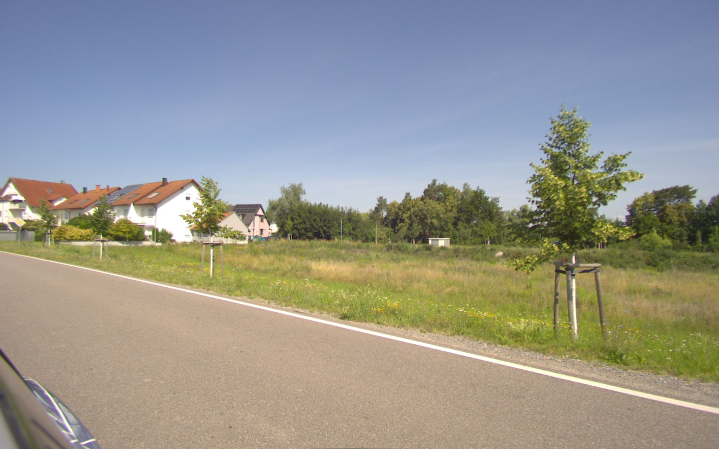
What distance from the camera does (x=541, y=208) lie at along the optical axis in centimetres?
726

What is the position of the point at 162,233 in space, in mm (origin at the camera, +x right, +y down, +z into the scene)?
(-27903, 1475, 54543)

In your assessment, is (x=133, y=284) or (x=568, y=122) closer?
(x=568, y=122)

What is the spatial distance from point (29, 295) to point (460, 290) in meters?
20.8

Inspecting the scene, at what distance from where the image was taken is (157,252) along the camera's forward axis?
4735cm

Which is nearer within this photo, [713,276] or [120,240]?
[713,276]

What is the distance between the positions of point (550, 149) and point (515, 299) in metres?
16.2

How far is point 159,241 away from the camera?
53.4 m

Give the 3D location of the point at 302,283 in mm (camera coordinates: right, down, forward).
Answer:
(-4024, 4589, 29329)

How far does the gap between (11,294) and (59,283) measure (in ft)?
7.68

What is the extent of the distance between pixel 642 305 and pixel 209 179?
831 inches

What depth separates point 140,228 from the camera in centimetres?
5909

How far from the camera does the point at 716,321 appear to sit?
1549 centimetres

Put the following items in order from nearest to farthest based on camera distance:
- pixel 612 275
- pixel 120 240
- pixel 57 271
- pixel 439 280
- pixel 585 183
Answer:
pixel 585 183 < pixel 57 271 < pixel 439 280 < pixel 612 275 < pixel 120 240

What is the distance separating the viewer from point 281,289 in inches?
961

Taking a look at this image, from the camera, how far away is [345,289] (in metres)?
26.5

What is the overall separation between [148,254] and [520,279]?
40162 mm

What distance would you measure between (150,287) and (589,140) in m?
10.7

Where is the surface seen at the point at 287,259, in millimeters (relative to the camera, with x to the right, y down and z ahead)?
(-7536, 3965, 42491)

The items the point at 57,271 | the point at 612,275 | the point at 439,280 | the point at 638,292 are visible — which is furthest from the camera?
the point at 612,275

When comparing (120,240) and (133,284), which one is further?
(120,240)

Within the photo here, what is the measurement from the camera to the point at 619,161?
599 cm

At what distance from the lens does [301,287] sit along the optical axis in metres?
27.2
